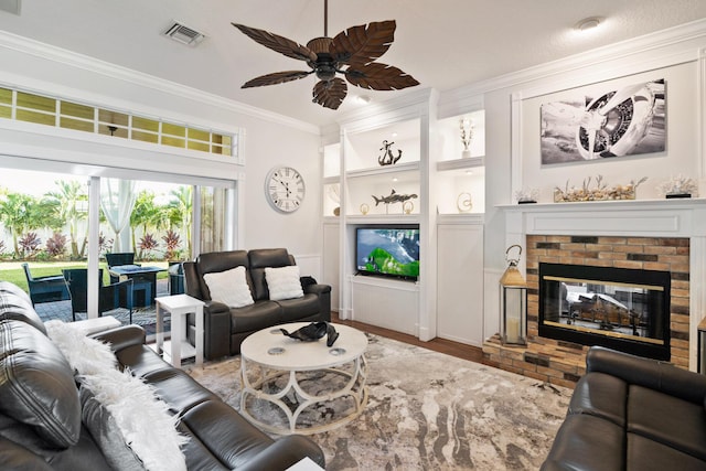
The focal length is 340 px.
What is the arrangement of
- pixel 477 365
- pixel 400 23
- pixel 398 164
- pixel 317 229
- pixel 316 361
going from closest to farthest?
pixel 316 361 → pixel 400 23 → pixel 477 365 → pixel 398 164 → pixel 317 229

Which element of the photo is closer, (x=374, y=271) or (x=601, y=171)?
(x=601, y=171)

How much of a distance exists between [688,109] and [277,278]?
4.09m

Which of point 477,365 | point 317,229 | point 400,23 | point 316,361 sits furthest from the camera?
point 317,229

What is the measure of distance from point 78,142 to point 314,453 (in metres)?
3.55

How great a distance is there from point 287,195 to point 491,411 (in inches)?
143

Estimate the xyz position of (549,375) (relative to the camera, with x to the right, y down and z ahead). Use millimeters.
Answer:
(1661, 1182, 2842)

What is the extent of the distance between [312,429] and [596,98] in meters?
3.59

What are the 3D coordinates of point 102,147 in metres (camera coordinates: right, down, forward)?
(-2.45, -0.86, 3.29)

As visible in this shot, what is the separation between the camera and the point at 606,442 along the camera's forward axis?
1.36 meters

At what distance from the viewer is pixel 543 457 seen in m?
1.90

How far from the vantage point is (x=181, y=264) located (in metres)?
3.92

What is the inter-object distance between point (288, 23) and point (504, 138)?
239cm

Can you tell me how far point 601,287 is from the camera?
302cm

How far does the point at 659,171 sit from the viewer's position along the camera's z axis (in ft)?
9.04

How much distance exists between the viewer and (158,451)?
0.95 m

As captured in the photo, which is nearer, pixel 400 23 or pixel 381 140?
pixel 400 23

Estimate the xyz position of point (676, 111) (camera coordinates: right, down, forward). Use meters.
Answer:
(2.59, -0.99, 2.70)

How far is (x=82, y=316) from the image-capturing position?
3260mm

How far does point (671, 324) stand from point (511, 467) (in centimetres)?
194

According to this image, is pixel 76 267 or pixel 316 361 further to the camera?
pixel 76 267

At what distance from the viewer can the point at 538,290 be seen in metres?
3.31

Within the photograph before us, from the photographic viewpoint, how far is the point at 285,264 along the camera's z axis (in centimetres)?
440
